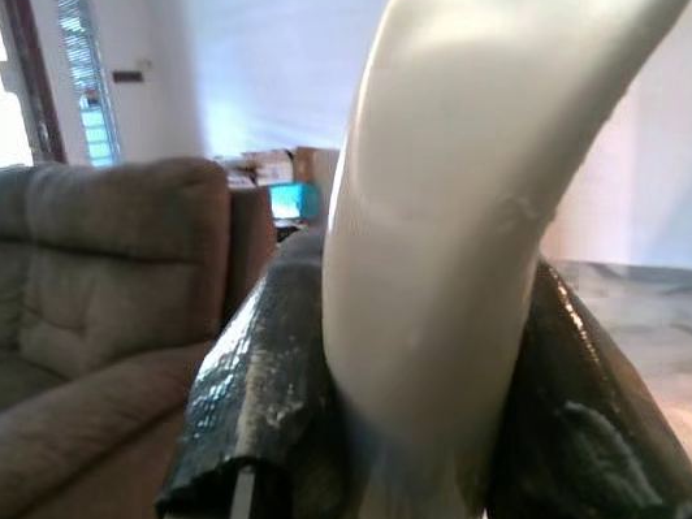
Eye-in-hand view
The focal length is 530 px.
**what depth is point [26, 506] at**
80.7 cm

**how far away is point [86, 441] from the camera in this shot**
88.0 cm

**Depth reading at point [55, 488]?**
83.8 cm

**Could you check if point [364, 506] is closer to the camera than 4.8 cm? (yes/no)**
no

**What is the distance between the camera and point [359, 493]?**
6.3 cm

